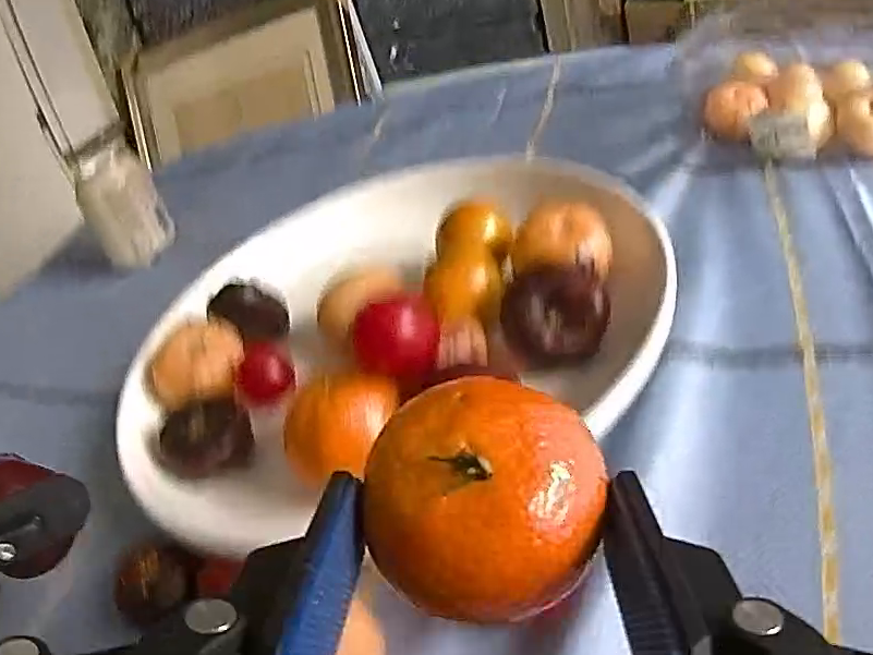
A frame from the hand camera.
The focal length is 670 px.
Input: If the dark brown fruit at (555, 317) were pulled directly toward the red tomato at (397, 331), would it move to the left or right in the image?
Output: Left
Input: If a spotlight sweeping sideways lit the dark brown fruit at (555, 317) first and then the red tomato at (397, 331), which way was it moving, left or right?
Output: Left
